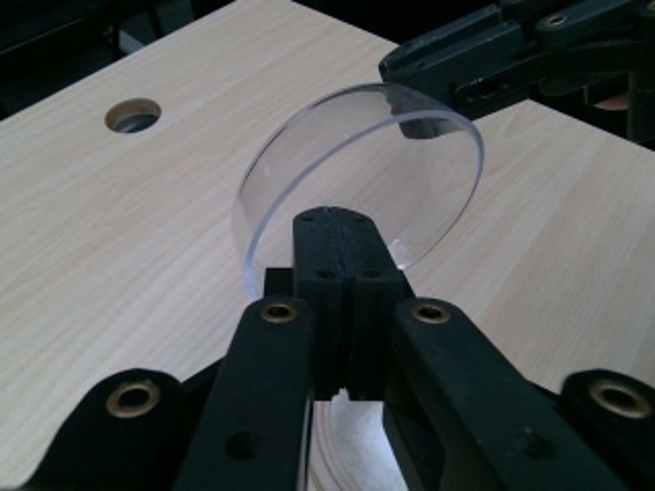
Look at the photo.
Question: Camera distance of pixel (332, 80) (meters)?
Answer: 0.424 meters.

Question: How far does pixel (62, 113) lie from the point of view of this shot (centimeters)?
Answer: 38.3 centimeters.

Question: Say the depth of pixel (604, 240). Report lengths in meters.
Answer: 0.323 meters.

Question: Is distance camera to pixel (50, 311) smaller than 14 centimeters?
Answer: No.

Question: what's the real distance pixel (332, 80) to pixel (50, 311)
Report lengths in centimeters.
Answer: 31.0 centimeters.

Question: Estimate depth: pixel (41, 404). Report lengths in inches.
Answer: 9.3 inches.

